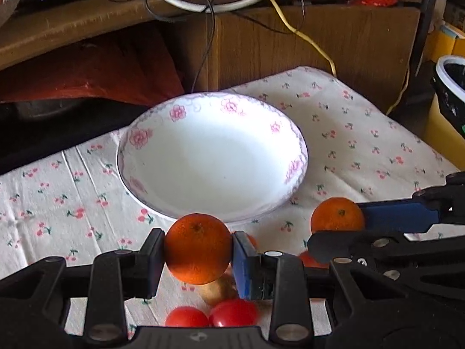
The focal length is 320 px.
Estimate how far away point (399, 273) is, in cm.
9.0
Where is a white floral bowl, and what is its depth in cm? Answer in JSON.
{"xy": [153, 126], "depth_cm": 34.7}
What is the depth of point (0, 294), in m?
0.070
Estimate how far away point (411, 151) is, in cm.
32.1
